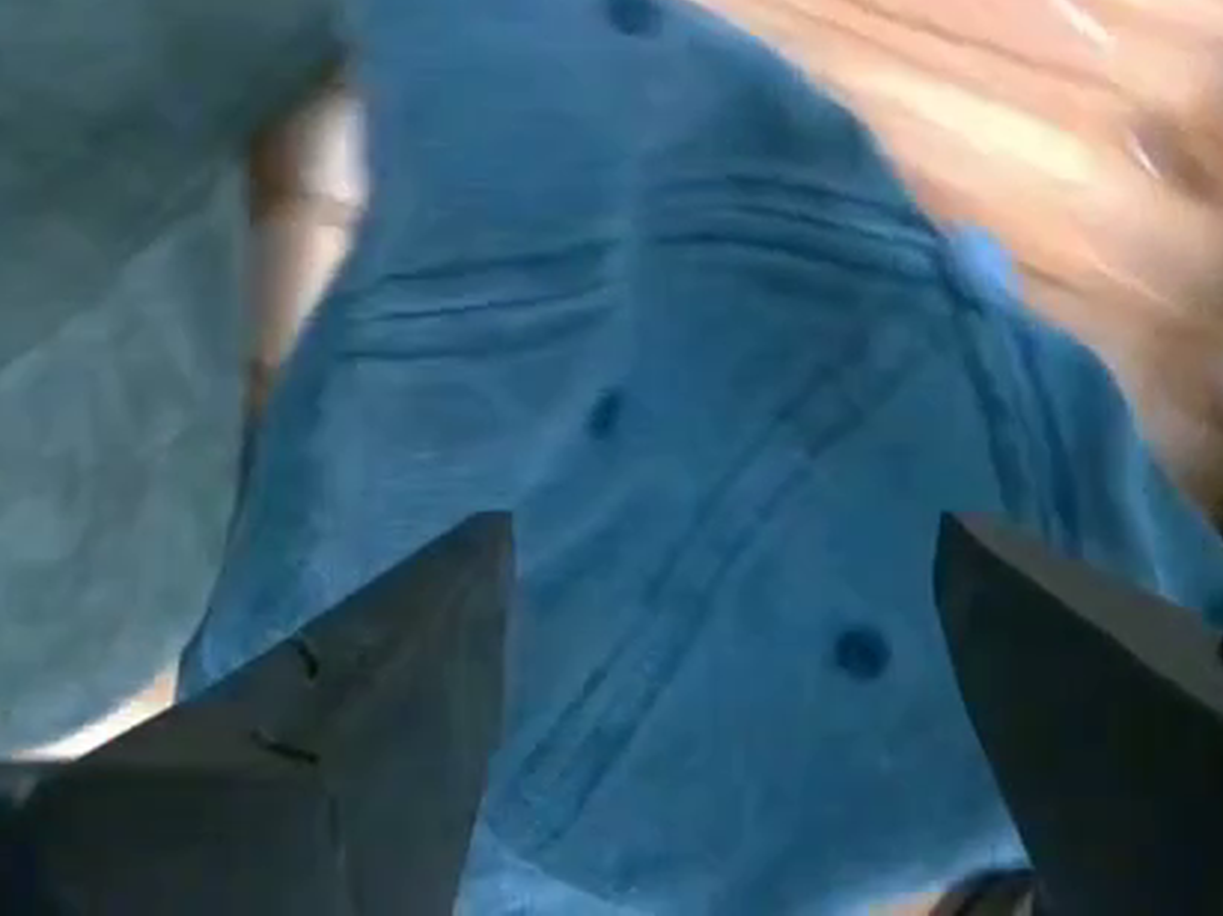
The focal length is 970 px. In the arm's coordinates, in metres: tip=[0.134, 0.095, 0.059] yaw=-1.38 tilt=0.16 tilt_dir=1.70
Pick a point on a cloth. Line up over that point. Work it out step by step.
Cloth: at (662, 346)
Where the gripper would land: (770, 348)
Offset right in the image: about -0.020 m
Offset up in the image: about 0.000 m
Image right, in the arm's axes = (cos(yaw), sin(yaw)) = (cos(-1.38), sin(-1.38)) = (0.190, -0.982)
Image up, in the arm's axes = (-sin(yaw), cos(yaw)) = (0.982, 0.190)
Move = offset right * image right + offset up * image up = -0.020 * (0.190, -0.982) + 0.000 * (0.982, 0.190) = (-0.004, 0.020) m
Target = tip + move = (0.134, 0.095) + (-0.004, 0.020) = (0.130, 0.115) m
Length of the move = sqrt((-0.004)^2 + 0.020^2) = 0.02040 m
Lined up before moving (within 0.02 m)? 0.02040 >= 0.02, so no
